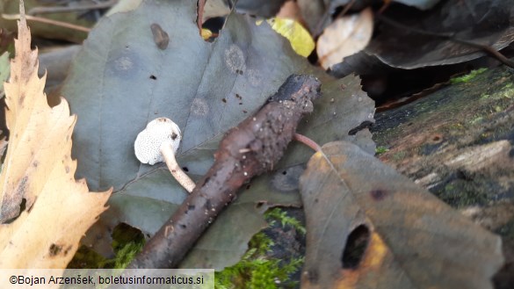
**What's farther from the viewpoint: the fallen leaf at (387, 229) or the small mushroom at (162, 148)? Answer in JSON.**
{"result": "small mushroom"}

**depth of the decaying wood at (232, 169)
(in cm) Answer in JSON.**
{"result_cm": 19.0}

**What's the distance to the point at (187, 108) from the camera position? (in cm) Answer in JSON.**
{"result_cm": 21.7}

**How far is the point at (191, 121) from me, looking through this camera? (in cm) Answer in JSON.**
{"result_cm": 21.7}

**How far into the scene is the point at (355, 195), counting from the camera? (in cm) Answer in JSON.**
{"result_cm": 18.2}

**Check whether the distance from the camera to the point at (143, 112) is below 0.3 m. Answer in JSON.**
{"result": true}

